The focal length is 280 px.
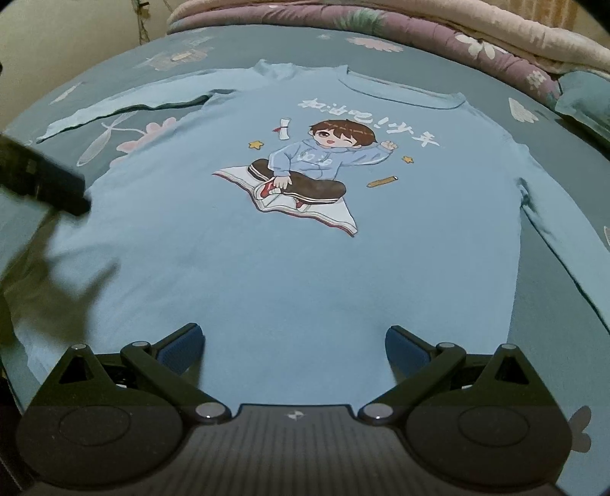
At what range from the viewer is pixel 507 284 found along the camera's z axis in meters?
0.151

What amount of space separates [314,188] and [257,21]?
994 millimetres

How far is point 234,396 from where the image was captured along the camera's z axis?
0.403 feet

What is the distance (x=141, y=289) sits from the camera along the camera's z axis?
0.157 m

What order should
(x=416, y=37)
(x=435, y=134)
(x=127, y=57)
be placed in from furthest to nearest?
(x=127, y=57) > (x=416, y=37) > (x=435, y=134)

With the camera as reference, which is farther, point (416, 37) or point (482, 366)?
point (416, 37)

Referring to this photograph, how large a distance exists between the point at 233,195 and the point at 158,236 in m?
0.062

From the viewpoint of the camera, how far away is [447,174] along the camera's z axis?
213mm

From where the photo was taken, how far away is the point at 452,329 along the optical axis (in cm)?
13.7

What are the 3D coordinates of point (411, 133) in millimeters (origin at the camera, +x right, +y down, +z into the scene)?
(119, -132, 254)

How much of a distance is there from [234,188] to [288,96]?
187 millimetres

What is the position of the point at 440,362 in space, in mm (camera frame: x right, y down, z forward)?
(46, 32, 78)

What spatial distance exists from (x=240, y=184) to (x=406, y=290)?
141 mm

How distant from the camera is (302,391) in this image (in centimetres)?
12.4

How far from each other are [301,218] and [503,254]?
14.8cm

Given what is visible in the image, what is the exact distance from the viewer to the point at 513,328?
13.4cm

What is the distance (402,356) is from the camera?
4.48 inches

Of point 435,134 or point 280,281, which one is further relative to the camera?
point 435,134

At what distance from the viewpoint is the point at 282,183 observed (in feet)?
0.683

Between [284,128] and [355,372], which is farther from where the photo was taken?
[284,128]

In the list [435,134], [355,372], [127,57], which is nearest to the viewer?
[355,372]

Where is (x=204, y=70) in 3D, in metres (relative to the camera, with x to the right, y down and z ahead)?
(-0.168, -0.352, 0.415)
